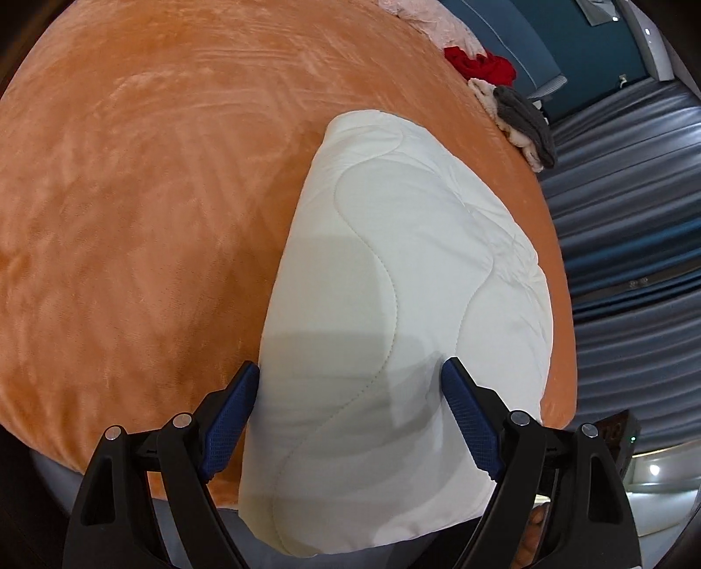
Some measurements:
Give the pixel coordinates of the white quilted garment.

(394, 271)

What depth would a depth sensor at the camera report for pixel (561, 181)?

134.3cm

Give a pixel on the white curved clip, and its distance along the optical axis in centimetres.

This image doesn't seem to have a white curved clip in it.

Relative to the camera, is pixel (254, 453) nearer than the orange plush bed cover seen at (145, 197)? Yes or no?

yes

